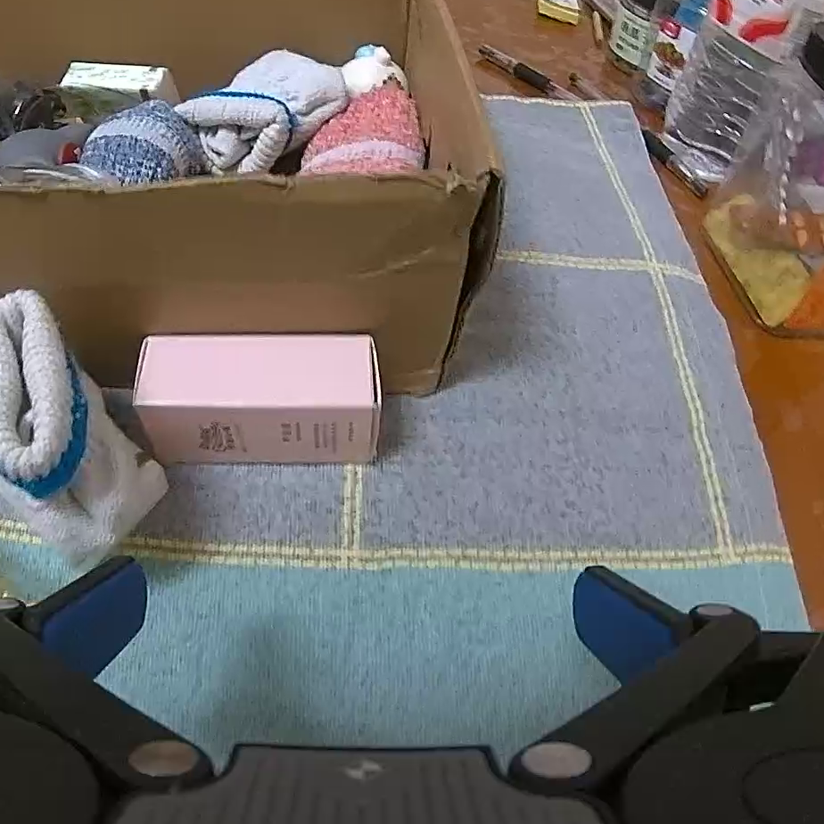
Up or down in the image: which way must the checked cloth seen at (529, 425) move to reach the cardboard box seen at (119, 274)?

up

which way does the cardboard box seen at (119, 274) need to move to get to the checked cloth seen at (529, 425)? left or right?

right

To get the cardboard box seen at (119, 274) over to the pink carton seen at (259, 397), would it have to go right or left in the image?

right

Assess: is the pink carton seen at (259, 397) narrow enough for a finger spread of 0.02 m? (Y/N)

N

